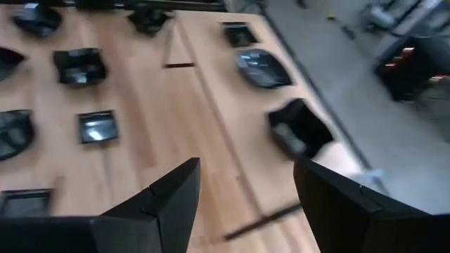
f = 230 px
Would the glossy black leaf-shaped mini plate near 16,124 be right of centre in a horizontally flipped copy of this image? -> yes
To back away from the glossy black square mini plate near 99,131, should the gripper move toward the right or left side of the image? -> right
